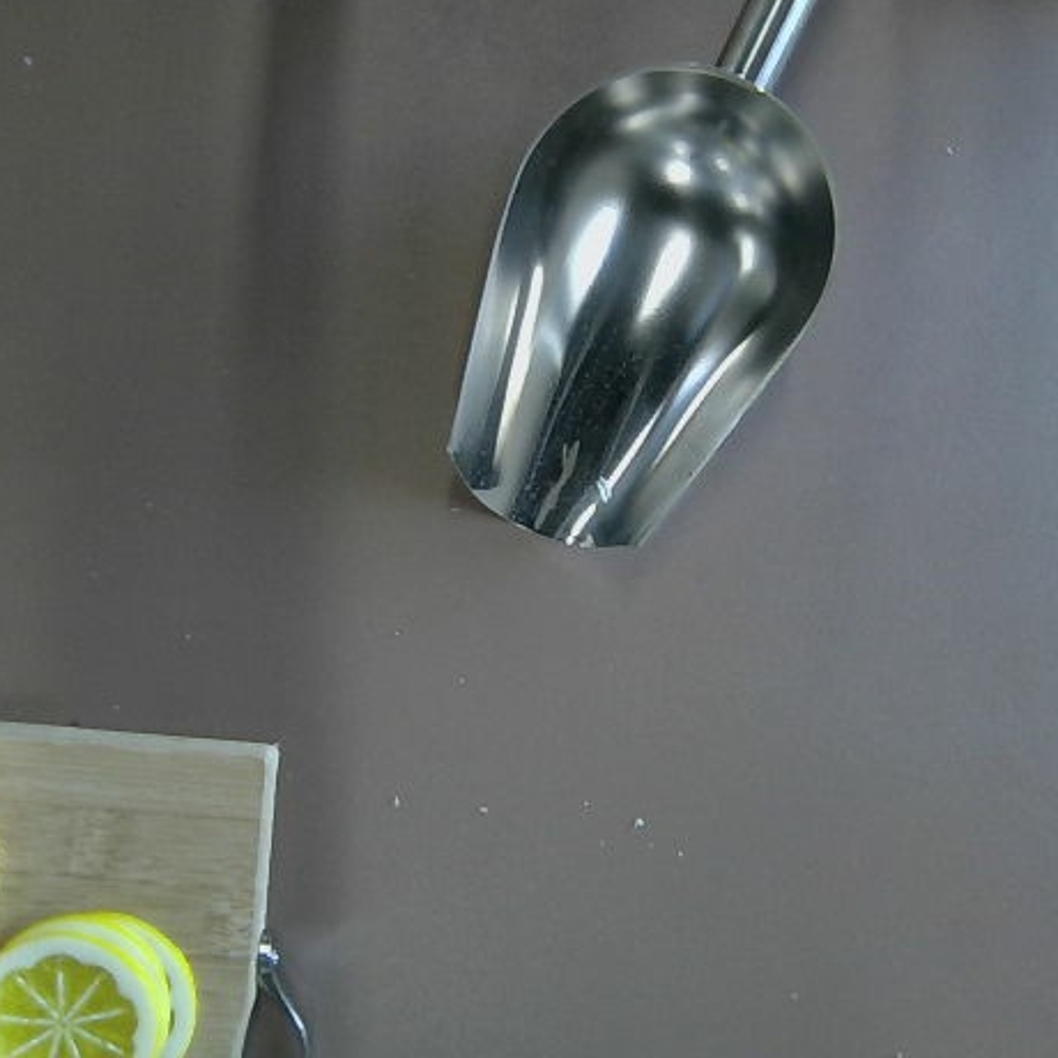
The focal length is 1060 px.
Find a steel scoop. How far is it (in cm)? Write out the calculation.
Location: (658, 265)
Edges: (514, 189), (821, 287)
Size in pixels = sqrt((821 - 514)**2 + (287 - 189)**2) = 322 px
Real size ~ 9.5 cm
Distance = focal length * real size / size in pixels = 1060 * 9.5 / 322 = 31.3 cm
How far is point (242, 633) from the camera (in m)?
0.347
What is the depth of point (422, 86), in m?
0.345
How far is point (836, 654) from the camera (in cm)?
35.6
